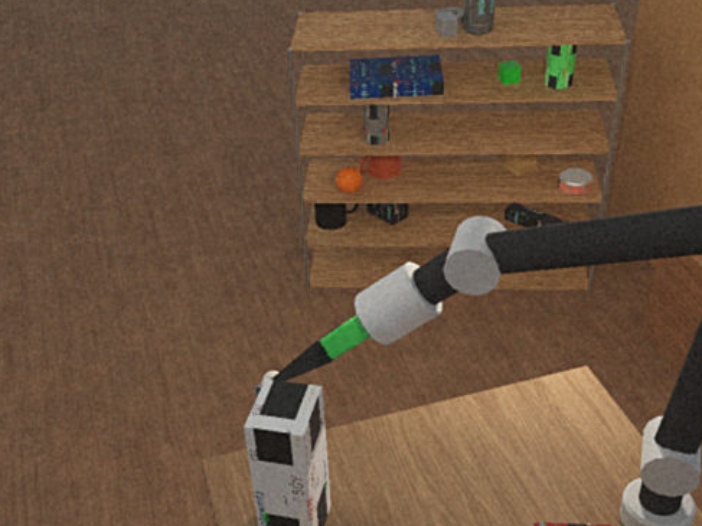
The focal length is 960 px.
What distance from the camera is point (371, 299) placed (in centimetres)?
107.6

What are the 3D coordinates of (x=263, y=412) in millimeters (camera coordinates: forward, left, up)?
(1005, 94, -159)

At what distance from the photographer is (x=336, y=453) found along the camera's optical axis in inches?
48.17

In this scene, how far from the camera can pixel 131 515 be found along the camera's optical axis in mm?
2059

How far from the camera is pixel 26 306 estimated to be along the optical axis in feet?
8.833

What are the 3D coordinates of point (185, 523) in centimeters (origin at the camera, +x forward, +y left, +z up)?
(203.5, 36.1, -56.8)

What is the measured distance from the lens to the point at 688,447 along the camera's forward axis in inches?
40.09

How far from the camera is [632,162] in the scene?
273.6 cm

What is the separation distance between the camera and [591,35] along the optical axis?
7.488ft

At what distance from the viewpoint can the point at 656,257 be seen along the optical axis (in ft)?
3.036

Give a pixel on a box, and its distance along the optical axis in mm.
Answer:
(289, 464), 1008 mm
